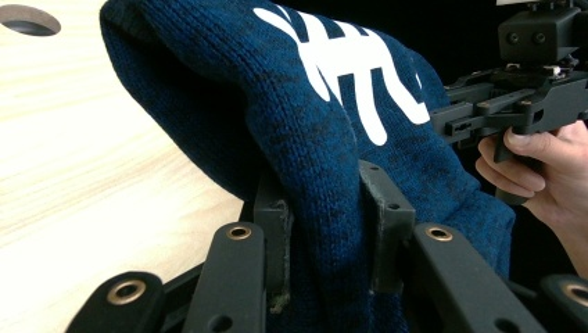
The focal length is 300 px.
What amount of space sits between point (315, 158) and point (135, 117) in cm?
27.2

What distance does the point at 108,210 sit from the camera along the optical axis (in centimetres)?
22.8

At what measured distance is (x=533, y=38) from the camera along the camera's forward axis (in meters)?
0.214

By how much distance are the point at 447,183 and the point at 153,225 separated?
0.214 metres

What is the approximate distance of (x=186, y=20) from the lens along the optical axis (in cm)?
7.2

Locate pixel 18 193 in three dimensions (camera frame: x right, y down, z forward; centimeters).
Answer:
(-18.9, 1.9, 20.6)

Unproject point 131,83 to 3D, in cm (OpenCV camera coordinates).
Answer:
(-4.7, -2.4, 8.7)

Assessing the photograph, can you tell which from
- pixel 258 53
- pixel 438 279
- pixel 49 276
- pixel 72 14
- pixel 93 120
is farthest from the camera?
pixel 72 14

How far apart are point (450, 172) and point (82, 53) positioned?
0.359m

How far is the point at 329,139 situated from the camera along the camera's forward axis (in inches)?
3.21

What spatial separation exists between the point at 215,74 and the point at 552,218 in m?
0.335

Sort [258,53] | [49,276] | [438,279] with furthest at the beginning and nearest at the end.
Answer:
1. [49,276]
2. [258,53]
3. [438,279]

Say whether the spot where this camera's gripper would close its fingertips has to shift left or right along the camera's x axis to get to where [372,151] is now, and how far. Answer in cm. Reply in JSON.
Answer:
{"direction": "right", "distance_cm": 2.8}

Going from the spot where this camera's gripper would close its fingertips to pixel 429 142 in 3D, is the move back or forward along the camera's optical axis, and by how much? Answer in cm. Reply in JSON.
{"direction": "forward", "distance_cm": 5.4}

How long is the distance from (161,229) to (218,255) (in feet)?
0.659

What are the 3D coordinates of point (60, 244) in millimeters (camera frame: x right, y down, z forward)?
(-156, 53, 199)

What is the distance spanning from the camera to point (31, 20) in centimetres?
31.0

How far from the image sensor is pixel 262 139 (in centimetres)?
8.0

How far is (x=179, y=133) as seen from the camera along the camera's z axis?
9.4cm

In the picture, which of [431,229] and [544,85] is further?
[544,85]

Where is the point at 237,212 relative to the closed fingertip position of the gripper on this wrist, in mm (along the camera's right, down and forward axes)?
(-63, 38, 173)

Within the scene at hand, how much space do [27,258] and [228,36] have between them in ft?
0.683

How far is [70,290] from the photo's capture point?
187 millimetres

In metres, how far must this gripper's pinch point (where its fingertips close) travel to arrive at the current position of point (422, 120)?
0.092

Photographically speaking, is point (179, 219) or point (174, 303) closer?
point (174, 303)

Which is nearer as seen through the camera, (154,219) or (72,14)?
(154,219)

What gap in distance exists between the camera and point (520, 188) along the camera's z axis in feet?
0.828
